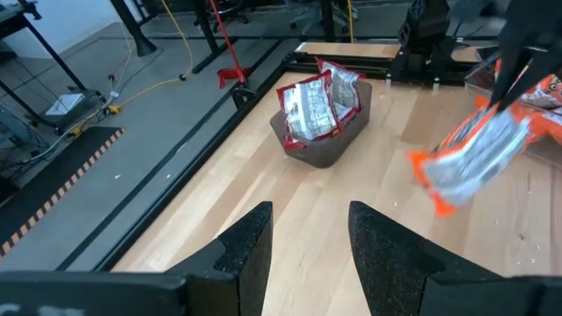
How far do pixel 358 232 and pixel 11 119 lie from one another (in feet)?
11.266

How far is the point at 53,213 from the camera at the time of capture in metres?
2.040

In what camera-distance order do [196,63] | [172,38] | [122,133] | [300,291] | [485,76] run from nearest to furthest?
[300,291] → [485,76] → [122,133] → [196,63] → [172,38]

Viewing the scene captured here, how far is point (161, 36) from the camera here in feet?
13.377

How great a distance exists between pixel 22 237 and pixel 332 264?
2.386m

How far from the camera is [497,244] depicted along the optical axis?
40.9 centimetres

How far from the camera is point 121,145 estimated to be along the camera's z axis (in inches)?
95.68

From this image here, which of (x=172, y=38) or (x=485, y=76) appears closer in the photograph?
(x=485, y=76)

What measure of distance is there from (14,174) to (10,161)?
24.1 cm

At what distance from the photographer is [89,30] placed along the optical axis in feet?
14.473

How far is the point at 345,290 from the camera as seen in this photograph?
41.6cm

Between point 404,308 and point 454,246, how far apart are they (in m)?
0.431

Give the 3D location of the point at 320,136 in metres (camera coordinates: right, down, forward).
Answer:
(0.072, -0.039, 0.533)

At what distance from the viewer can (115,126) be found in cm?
267.6

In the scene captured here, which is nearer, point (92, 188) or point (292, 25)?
point (92, 188)

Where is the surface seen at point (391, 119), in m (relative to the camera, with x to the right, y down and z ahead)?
(0.240, -0.084, 0.636)

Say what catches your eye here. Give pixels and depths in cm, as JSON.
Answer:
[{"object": "packet", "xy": [469, 158], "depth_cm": 32.5}]

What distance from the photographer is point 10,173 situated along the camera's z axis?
249.0 centimetres
